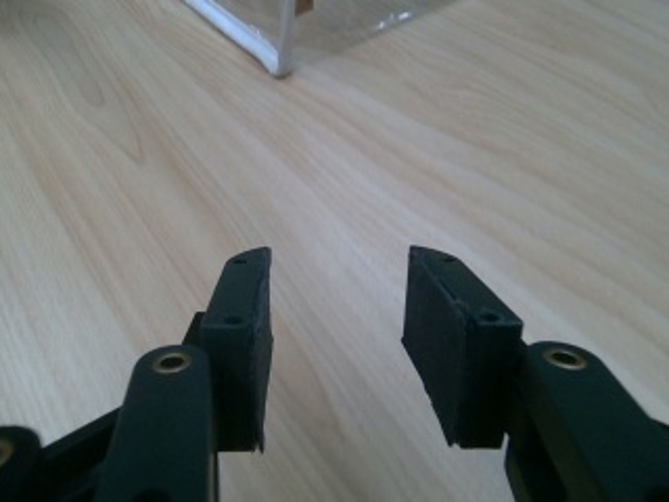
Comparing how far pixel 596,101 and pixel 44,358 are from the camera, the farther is pixel 596,101.
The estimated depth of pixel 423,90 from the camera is 23.7 centimetres.
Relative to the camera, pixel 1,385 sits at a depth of 13.9 centimetres.
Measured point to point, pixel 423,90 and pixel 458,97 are 1.8 centimetres apart.
